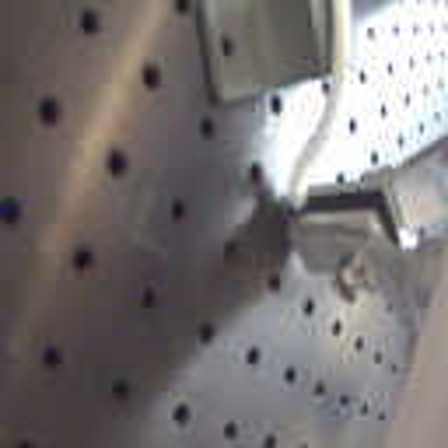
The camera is 10.7 centimetres above the table.
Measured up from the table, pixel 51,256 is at 0.0 centimetres.
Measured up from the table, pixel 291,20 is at 1.7 centimetres.
